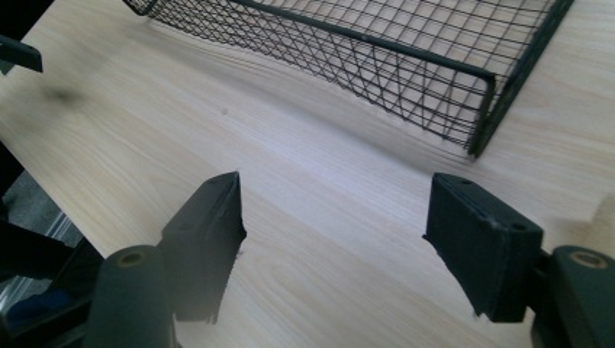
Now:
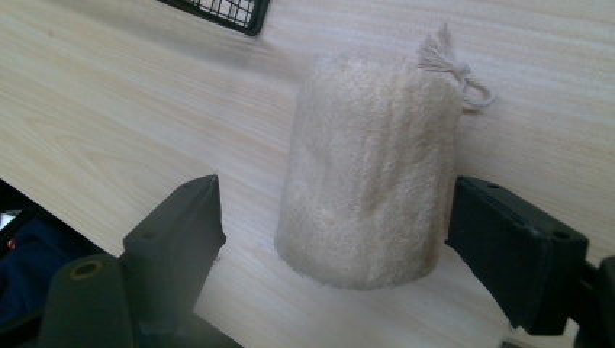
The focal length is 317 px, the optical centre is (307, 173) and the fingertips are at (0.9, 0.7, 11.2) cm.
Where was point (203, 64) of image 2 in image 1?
[405, 172]
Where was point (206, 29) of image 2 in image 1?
[416, 143]
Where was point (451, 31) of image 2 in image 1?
out of view
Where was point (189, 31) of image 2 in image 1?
[393, 140]
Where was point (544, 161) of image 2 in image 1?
out of view
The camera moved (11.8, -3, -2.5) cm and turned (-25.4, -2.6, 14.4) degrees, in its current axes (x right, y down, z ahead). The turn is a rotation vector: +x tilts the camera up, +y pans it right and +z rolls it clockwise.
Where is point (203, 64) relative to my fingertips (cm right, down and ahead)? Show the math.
Match in image 1: (405, 172)
Lens distortion: small
Without the rotation = (405, 172) rotated by (25.4, 2.6, -14.4) degrees = (412, -10)
Shift in x = 412 − 203 = 209 px
Pixels from centre = 412 − 307 = 105 px
Depth = (focal length × move right − pixels from centre × move ahead) ÷ shift = (317 × 11.8 − 105 × (-2.5)) ÷ 209 = (3740.6 − (-262.5)) ÷ 209 = 4003.1 ÷ 209 = 19.2 cm
Right of the camera = (x − centre x) × depth ÷ focal length = (203 − 307) × 19.2 ÷ 317 = -6.3 cm
Down from the camera = (y − centre y) × depth ÷ focal length = (64 − 173) × 19.2 ÷ 317 = -6.6 cm
From the fingertips = (right, down, depth) − fingertips = (-6.3, -6.6, 19.2) − (0.9, 0.7, 11.2) = (-7.2, -7.3, 8.0) cm
Between the fingers? no
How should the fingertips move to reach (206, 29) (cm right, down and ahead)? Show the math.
Match in image 1: (416, 143)
Lens distortion: small
Without the rotation = (416, 143) rotated by (25.4, 2.6, -14.4) degrees = (421, -53)
Shift in x = 421 − 206 = 215 px
Pixels from centre = 421 − 307 = 114 px
Depth = (focal length × move right − pixels from centre × move ahead) ÷ shift = (317 × 11.8 − 114 × (-2.5)) ÷ 215 = (3740.6 − (-285)) ÷ 215 = 4025.6 ÷ 215 = 18.7 cm
Right of the camera = (x − centre x) × depth ÷ focal length = (206 − 307) × 18.7 ÷ 317 = -6.0 cm
Down from the camera = (y − centre y) × depth ÷ focal length = (29 − 173) × 18.7 ÷ 317 = -8.5 cm
From the fingertips = (right, down, depth) − fingertips = (-6.0, -8.5, 18.7) − (0.9, 0.7, 11.2) = (-6.9, -9.2, 7.5) cm
Between the fingers? no
